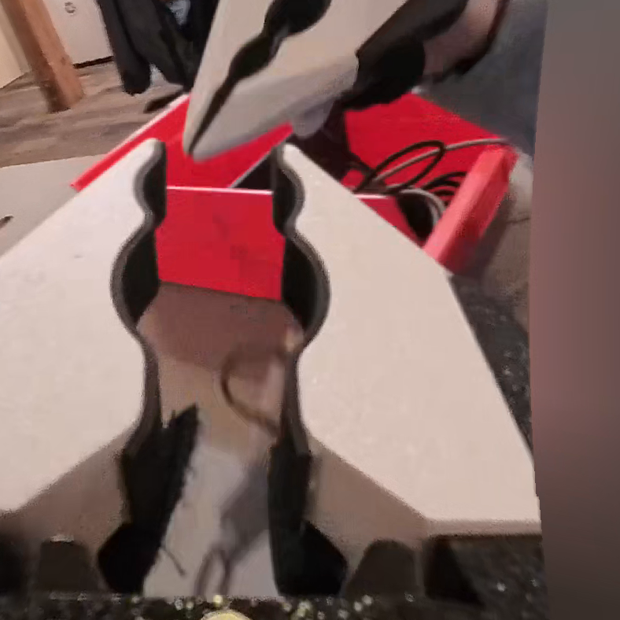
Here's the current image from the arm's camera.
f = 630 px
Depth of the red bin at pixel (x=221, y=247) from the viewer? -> 44.6 cm or so.
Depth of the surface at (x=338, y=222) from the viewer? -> 10.6 cm or so.
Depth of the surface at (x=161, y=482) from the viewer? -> 36.8 cm or so.
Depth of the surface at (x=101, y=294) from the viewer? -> 8.8 cm or so.
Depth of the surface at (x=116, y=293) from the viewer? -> 8.9 cm or so.
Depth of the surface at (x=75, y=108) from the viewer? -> 359.6 cm or so.
